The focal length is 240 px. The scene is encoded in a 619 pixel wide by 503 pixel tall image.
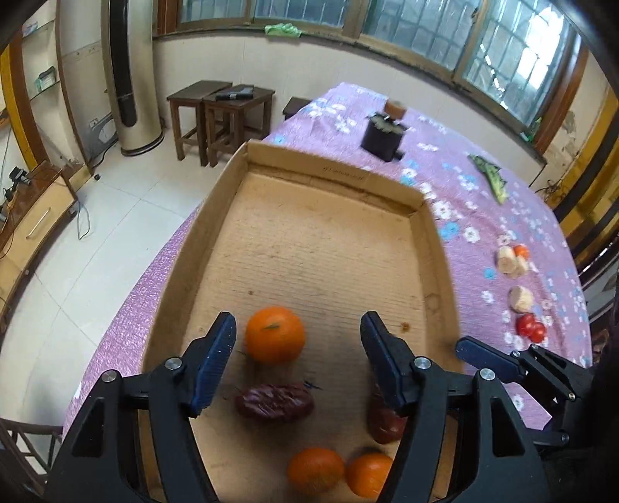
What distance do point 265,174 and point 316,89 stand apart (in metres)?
1.220

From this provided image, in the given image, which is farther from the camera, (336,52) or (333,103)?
(336,52)

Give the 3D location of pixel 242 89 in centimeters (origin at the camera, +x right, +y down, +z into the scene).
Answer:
(-30.5, -90.9, 107.2)

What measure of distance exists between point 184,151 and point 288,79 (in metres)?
0.861

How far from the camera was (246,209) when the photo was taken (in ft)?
0.684

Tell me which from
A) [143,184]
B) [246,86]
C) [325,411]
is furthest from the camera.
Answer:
[143,184]

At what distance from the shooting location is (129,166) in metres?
1.297

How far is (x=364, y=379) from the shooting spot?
0.483 ft

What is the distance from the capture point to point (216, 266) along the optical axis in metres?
0.173

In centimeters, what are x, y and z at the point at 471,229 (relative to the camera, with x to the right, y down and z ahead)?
(24.5, -3.5, 27.1)

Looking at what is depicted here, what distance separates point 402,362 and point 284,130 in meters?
0.331

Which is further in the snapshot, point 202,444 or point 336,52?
point 336,52

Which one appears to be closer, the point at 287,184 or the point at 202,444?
the point at 202,444

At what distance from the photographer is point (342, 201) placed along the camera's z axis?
24.2cm

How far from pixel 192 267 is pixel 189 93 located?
1377 millimetres

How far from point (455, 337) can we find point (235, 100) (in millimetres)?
1294

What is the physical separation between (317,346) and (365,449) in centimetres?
8.6

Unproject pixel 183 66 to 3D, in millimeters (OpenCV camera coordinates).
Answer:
(-787, -1298, 1124)

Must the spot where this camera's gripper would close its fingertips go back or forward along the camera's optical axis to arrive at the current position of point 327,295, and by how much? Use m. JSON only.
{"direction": "forward", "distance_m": 0.049}

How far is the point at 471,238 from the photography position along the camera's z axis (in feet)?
0.872

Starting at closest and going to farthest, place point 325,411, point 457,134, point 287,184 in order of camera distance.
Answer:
point 325,411
point 287,184
point 457,134

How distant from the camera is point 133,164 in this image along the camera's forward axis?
1.315 meters

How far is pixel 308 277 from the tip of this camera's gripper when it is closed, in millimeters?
57

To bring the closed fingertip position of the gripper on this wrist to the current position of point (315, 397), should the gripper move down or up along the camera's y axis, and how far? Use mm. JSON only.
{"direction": "down", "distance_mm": 58}

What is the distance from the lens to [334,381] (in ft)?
0.469

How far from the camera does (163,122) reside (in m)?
1.554

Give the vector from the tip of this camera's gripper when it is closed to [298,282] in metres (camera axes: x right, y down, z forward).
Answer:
(0.000, -0.014, 0.049)
